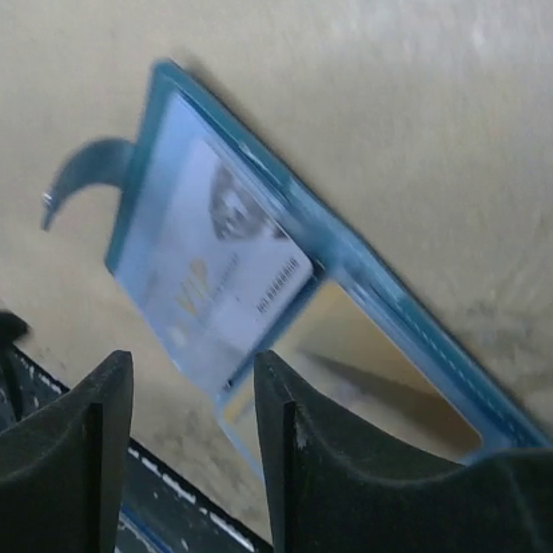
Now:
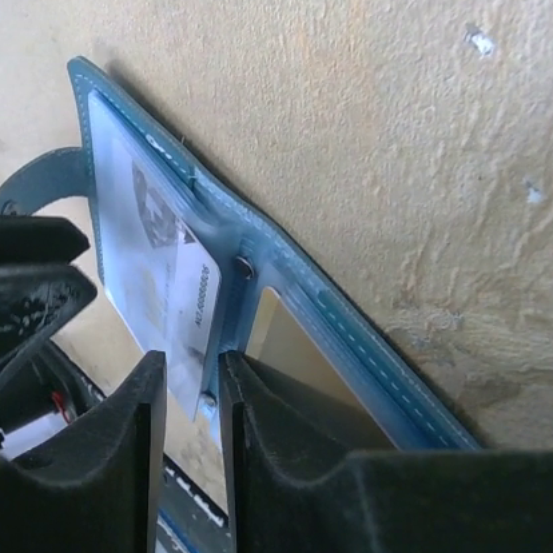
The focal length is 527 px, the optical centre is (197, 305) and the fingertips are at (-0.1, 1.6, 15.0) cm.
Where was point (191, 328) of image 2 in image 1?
[248, 313]
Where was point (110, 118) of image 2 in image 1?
[198, 121]
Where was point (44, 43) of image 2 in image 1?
[95, 31]
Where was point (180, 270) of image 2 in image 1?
[254, 262]
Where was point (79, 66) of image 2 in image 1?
[169, 69]
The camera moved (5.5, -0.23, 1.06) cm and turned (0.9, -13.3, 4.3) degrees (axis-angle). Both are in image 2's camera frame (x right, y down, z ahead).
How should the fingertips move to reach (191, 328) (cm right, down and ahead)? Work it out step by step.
Match in image 1: (248, 313)
Lens distortion: small
Corrected for the turn = (248, 313) rotated by (-0.9, 13.3, -4.3) degrees = (377, 313)
Shift in x = 377 - 191 = 186 px
Pixels from centre = 377 - 197 = 180 px
Depth = (focal length * move right - pixels from centre * move ahead) / shift = (527 * 5.5 - 180 * 1.06) / 186 = (2898.5 - 190.8) / 186 = 2707.7 / 186 = 14.6 cm
Right of the camera = (x - centre x) * depth / focal length = (191 - 197) * 14.6 / 527 = -0.2 cm
Down from the camera = (y - centre y) * depth / focal length = (328 - 305) * 14.6 / 527 = 0.6 cm
From the fingertips = (right, down, depth) - fingertips = (-0.2, 0.6, 14.6) - (-0.1, 1.6, 15.0) = (-0.1, -1.0, -0.4) cm
If I closed now, would that point be between the fingertips? maybe
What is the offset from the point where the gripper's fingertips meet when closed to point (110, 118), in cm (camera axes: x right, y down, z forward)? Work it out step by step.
Match in image 1: (198, 121)
Lens distortion: small
Corrected for the turn = (198, 121) rotated by (-0.9, 13.3, -4.3) degrees = (308, 122)
Shift in x = 308 - 110 = 198 px
Pixels from centre = 308 - 197 = 111 px
Depth = (focal length * move right - pixels from centre * move ahead) / shift = (527 * 5.5 - 111 * 1.06) / 198 = (2898.5 - 117.66) / 198 = 2780.84 / 198 = 14.0 cm
Right of the camera = (x - centre x) * depth / focal length = (110 - 197) * 14.0 / 527 = -2.3 cm
Down from the camera = (y - centre y) * depth / focal length = (118 - 305) * 14.0 / 527 = -5.0 cm
From the fingertips = (right, down, depth) - fingertips = (-2.3, -5.0, 14.0) - (-0.1, 1.6, 15.0) = (-2.2, -6.6, -1.0) cm
If I closed now, would that point be between the fingertips? no
